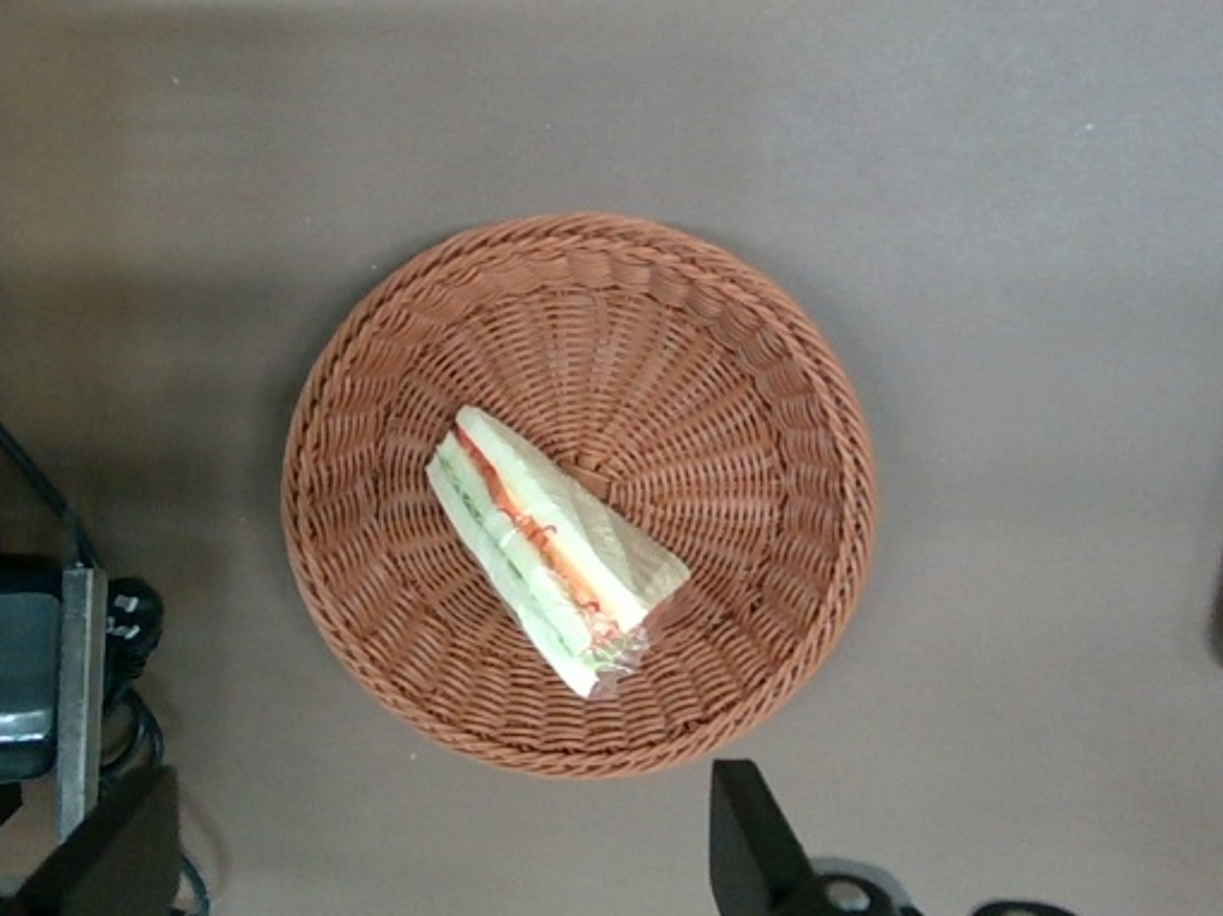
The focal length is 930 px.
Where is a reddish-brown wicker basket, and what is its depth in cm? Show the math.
Pixel: (648, 358)
Opposite edges: (284, 495), (871, 495)
Size in pixels = 871 - 284 = 587 px
Actual size ~ 28.8 cm
Depth = focal length * actual size / size in pixels = 930 * 28.8 / 587 = 45.6 cm
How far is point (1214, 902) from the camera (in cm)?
55.4
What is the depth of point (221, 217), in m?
0.489
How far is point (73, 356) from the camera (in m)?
0.506
